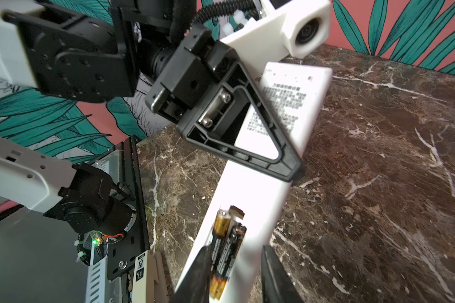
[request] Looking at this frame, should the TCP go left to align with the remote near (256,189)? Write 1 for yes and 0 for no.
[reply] 0
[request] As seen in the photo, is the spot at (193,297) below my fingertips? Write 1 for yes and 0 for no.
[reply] 1
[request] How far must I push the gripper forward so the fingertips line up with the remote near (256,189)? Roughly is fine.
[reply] About 3 cm
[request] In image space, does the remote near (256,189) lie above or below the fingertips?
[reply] Above
